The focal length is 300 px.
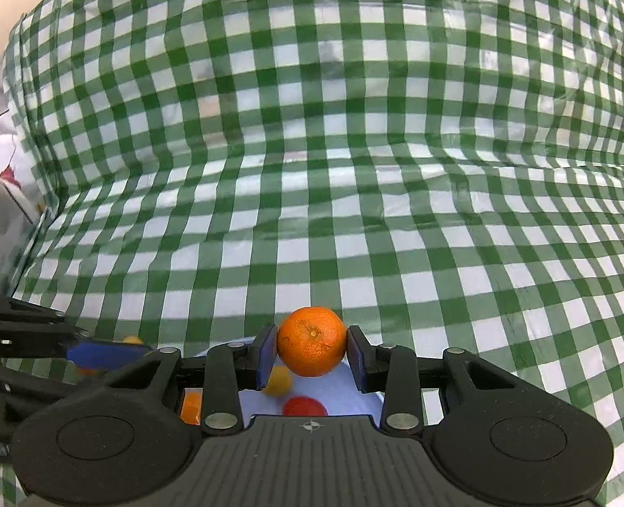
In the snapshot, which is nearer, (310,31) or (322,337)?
(322,337)

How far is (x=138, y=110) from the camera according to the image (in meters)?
0.38

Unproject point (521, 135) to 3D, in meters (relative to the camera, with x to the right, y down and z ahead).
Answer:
(0.351, -0.200, 0.401)

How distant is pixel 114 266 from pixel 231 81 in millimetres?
294

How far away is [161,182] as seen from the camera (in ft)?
1.40

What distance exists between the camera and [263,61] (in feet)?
1.18

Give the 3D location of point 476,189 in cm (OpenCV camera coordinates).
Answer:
(21.4, -8.4, 35.5)

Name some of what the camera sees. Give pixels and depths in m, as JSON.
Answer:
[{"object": "green-and-white checked tablecloth", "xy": [315, 169], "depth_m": 0.397}]

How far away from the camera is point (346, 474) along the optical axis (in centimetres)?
4.2

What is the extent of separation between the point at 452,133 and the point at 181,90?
0.42 metres

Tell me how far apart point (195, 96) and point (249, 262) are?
270 mm

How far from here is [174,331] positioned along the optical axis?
0.893 ft

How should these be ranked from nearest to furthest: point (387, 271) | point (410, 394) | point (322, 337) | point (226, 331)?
point (410, 394) < point (322, 337) < point (226, 331) < point (387, 271)

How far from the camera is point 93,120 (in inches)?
14.80

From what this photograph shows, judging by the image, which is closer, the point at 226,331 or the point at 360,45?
the point at 226,331

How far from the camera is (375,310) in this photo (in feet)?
0.89

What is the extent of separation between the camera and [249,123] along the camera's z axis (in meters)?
0.42

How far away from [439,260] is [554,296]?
0.469 ft
